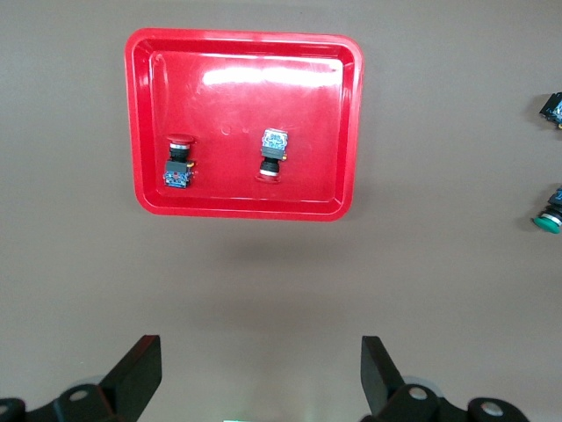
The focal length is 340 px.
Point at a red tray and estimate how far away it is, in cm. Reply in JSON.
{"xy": [217, 87], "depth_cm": 50.4}
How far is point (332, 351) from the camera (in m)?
0.62
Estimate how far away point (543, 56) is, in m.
0.49
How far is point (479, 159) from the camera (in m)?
0.53
